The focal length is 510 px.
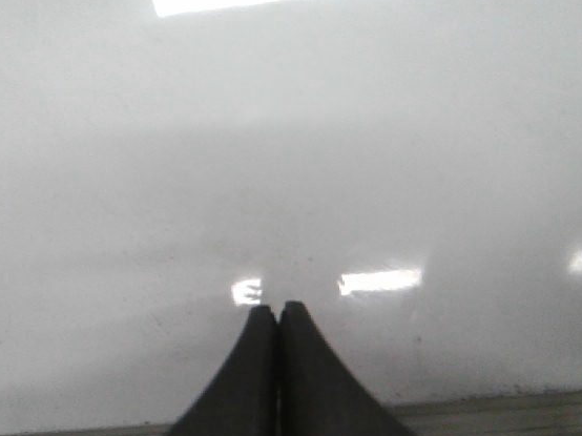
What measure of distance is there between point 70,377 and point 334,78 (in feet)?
0.396

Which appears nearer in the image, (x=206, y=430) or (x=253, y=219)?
(x=206, y=430)

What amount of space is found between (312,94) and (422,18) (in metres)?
0.040

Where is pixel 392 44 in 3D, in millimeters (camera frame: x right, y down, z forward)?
(31, -53, 156)

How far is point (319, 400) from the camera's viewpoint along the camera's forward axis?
0.077 m

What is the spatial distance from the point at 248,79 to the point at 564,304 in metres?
0.115

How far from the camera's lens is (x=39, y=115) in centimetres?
15.7

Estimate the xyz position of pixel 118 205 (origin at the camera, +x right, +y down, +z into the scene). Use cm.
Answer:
(-5.3, -0.4, 15.7)

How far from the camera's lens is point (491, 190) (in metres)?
0.154

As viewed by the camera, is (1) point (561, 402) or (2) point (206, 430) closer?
(2) point (206, 430)

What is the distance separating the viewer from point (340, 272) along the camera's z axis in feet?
0.511

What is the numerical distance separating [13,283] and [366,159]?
11.4 cm

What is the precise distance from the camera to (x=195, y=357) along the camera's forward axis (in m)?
0.157

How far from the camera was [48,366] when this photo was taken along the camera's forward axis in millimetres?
157

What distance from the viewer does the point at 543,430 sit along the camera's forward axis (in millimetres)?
143

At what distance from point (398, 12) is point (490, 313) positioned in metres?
0.094

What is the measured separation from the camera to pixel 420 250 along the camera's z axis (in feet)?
0.507

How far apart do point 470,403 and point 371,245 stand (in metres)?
0.052

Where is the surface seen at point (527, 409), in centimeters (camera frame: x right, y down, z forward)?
(6.6, 5.3, 14.7)

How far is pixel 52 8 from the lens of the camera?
0.158m

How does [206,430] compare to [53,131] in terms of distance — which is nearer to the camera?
[206,430]
